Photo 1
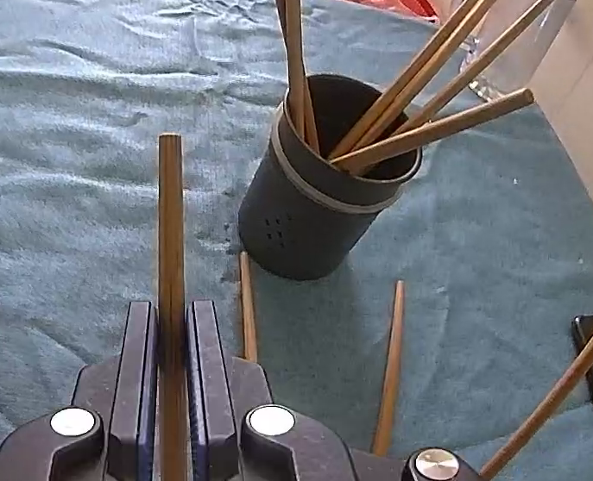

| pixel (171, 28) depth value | 44.6 cm |
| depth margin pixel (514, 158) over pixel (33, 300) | 24.2 cm |
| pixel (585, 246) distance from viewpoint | 46.3 cm |
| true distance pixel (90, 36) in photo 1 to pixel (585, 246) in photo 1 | 49.7 cm |
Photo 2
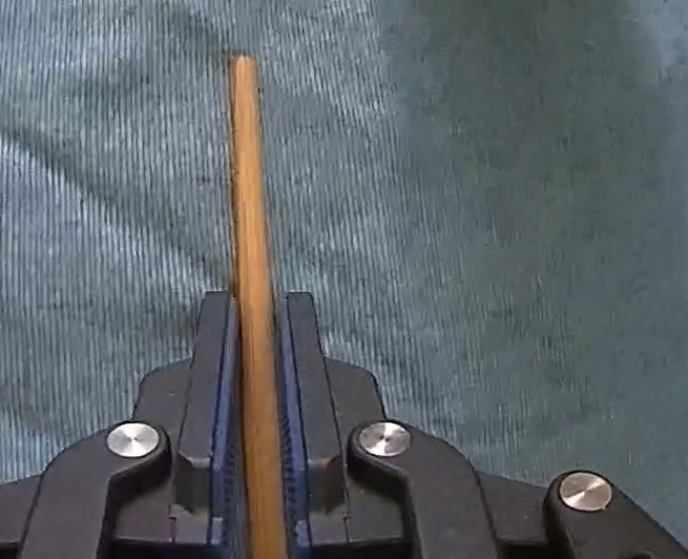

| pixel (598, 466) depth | 14.8 cm |
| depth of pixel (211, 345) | 10.4 cm |
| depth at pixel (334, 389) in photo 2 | 9.4 cm |
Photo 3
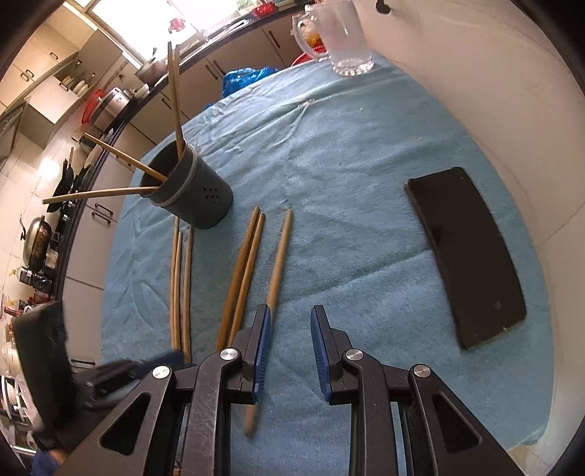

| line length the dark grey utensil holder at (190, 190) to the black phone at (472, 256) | 28.3 cm |
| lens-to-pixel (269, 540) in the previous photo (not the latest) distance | 10.8 cm |
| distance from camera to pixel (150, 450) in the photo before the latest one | 7.6 cm |
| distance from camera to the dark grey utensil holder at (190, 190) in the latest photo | 22.3 cm |
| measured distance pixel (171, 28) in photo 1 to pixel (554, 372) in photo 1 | 43.5 cm |
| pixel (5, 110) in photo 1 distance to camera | 32.8 cm |
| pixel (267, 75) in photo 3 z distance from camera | 53.4 cm |
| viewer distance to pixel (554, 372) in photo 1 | 35.9 cm |
